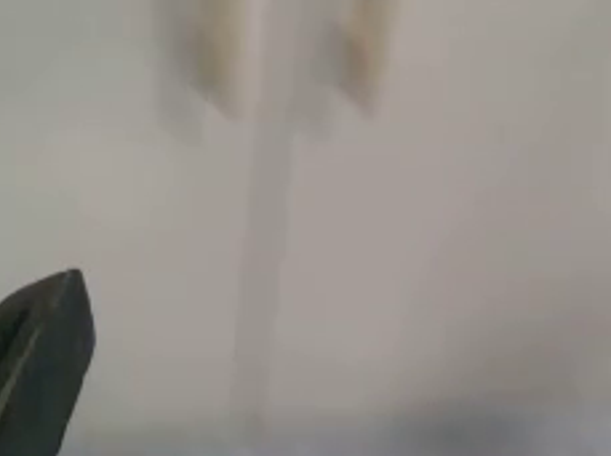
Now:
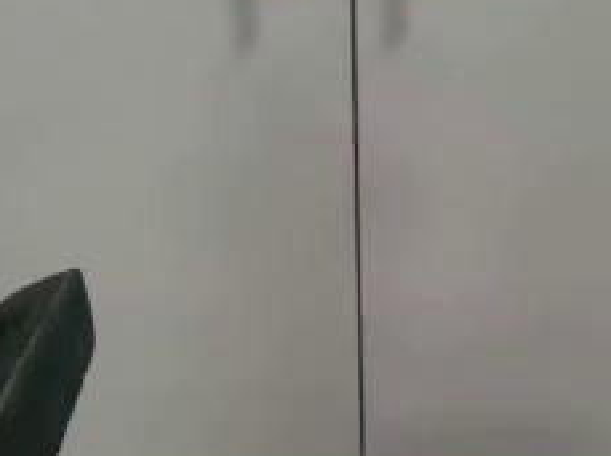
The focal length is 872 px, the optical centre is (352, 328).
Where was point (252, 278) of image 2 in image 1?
[154, 298]
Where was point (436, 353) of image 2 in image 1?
[309, 339]
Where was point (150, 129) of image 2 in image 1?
[71, 195]
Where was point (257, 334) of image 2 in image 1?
[153, 336]
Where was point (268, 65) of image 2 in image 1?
[188, 148]
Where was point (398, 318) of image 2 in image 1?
[281, 318]
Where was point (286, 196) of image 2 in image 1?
[193, 238]
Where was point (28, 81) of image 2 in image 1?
out of view
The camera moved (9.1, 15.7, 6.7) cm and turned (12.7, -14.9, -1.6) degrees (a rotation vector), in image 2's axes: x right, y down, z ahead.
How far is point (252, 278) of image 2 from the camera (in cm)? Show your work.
Same point in image 1: (154, 298)
Lens distortion: small
With the camera's turn undone = (154, 298) rotated by (-12.7, 14.9, 1.6) degrees = (382, 490)
Parallax in y = 490 - 278 = 212 px
Pixels from centre = 490 - 328 = 162 px
Depth = (focal length * move down - pixels from centre * move ahead) / parallax = (872 * 15.7 - 162 * 6.7) / 212 = (13690.4 - 1085.4) / 212 = 12605 / 212 = 59.5 cm
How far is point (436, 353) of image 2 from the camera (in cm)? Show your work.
Same point in image 1: (309, 339)
Lens distortion: small
With the camera's turn undone = (309, 339) rotated by (-12.7, 14.9, 1.6) degrees = (538, 542)
Parallax in y = 542 - 353 = 189 px
Pixels from centre = 542 - 328 = 214 px
Depth = (focal length * move down - pixels from centre * move ahead) / parallax = (872 * 15.7 - 214 * 6.7) / 189 = (13690.4 - 1433.8) / 189 = 12256.6 / 189 = 64.8 cm
